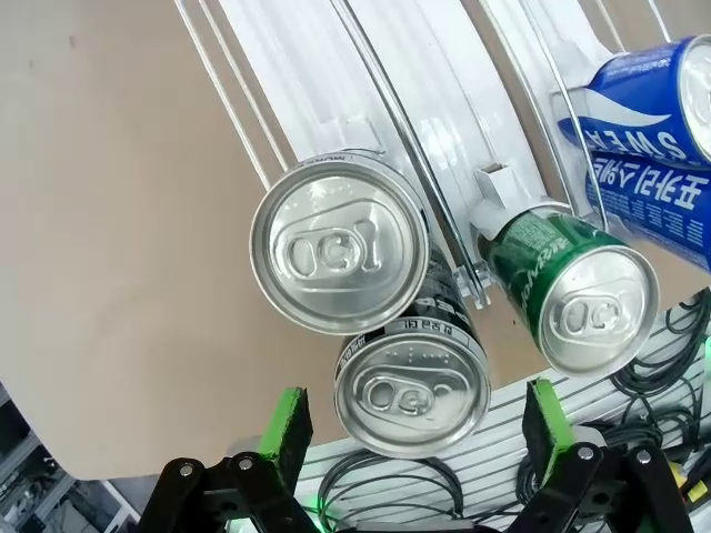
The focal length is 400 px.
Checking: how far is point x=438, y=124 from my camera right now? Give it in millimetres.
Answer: 231 mm.
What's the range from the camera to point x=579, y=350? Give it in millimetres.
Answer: 125 mm.
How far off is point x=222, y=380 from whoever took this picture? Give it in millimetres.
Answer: 317 mm.
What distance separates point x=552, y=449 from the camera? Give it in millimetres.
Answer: 95 mm.
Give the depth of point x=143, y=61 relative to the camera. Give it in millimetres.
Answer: 240 mm.
